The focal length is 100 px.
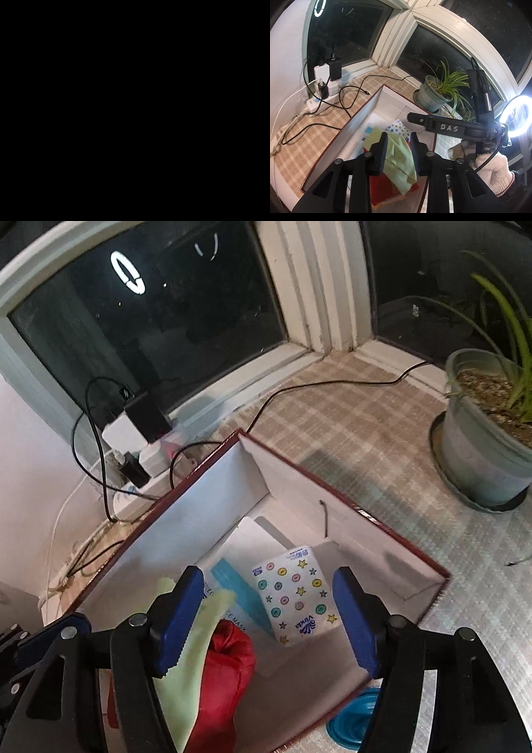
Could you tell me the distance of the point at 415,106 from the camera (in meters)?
0.279

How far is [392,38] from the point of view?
15.97 inches

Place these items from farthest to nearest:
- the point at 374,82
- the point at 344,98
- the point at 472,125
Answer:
the point at 374,82 > the point at 344,98 > the point at 472,125

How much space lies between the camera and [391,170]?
131mm

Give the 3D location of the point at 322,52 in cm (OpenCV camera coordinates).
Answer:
(-22.8, -16.5, 19.8)

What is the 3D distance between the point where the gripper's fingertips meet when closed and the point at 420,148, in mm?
47

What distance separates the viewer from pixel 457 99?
31.1 centimetres

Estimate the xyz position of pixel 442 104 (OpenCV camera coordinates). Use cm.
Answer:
(18.9, -1.7, 40.9)

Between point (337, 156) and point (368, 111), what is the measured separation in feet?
0.504

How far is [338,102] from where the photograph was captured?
278mm

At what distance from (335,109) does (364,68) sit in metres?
0.264

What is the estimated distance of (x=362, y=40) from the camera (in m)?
0.332

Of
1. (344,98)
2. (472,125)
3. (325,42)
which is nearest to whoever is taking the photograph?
(472,125)

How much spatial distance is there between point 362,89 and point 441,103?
326mm

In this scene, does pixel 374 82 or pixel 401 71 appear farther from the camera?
pixel 401 71

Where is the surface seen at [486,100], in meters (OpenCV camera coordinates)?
(0.111, -0.010, 0.093)

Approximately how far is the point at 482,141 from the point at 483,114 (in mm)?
36

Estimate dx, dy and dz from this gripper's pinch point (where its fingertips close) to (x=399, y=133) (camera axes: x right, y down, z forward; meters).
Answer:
(0.000, 0.033, 0.131)

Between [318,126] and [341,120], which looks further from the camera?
[341,120]

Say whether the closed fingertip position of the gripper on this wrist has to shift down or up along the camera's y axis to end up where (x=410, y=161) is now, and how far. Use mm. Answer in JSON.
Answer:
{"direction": "down", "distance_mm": 54}

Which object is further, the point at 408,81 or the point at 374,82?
the point at 408,81

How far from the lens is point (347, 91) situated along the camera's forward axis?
32.4 cm

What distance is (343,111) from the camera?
27.0 cm

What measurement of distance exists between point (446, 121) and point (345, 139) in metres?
0.200

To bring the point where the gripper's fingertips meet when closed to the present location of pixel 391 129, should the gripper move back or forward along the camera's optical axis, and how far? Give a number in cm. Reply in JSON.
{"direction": "forward", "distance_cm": 12.8}

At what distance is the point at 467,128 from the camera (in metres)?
0.095

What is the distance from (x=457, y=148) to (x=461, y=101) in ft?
1.081
